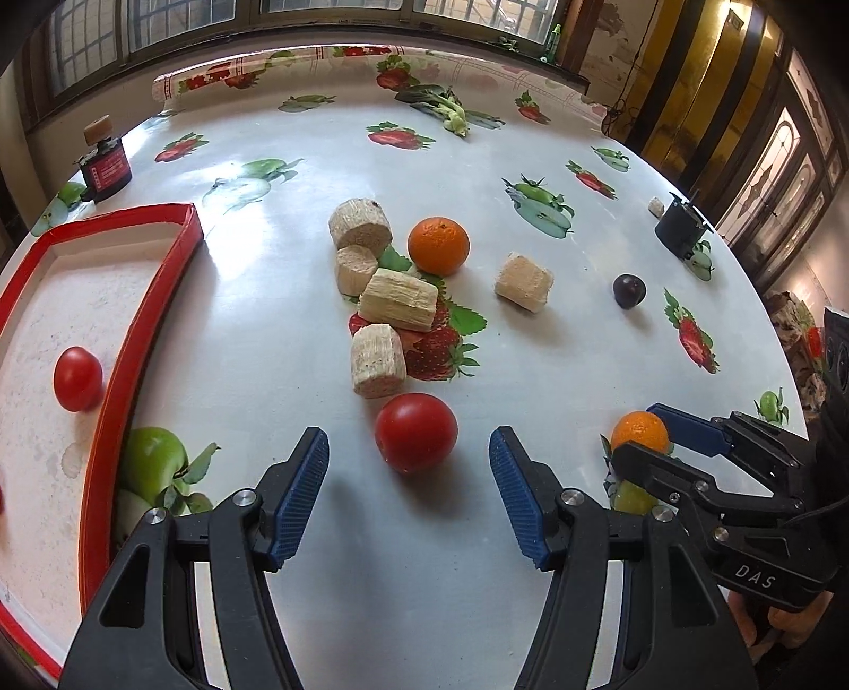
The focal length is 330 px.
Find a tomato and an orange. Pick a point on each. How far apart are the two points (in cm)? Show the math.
Tomato: at (414, 427), depth ≈ 11.6 cm
Orange: at (438, 243), depth ≈ 17.5 cm
Difference in the image plane ≈ 8.8 cm
Depth difference = 17.5 - 11.6 = 5.9 cm
Straight-line distance = √(difference in the image plane² + depth difference²) = √(8.8² + 5.9²) = 10.6 cm
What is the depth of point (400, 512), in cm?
12.3
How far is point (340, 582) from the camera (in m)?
0.103
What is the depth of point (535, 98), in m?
0.470
